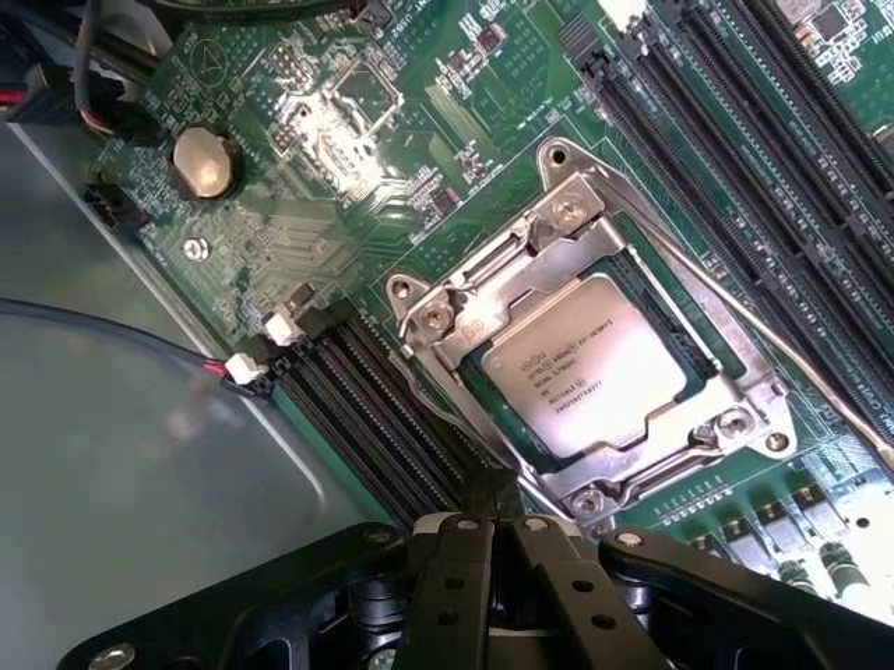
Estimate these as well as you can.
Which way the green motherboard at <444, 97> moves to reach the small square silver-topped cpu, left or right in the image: right.
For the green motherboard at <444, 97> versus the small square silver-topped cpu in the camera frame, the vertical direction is up.
